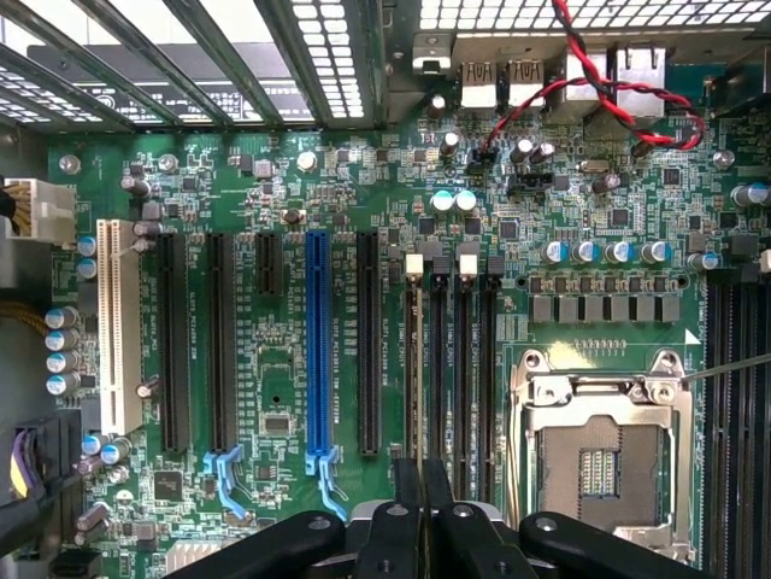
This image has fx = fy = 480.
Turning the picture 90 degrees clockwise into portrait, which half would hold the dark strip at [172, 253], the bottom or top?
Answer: top
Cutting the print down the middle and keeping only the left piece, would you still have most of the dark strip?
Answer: yes
